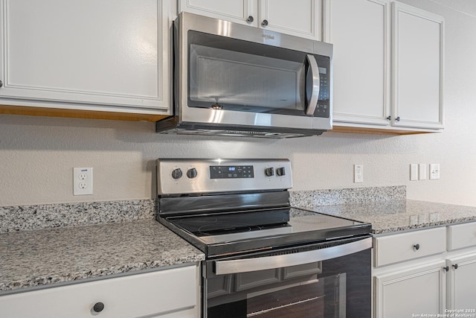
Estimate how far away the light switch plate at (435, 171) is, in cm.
251.4
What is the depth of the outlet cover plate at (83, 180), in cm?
143.2
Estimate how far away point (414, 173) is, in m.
2.412
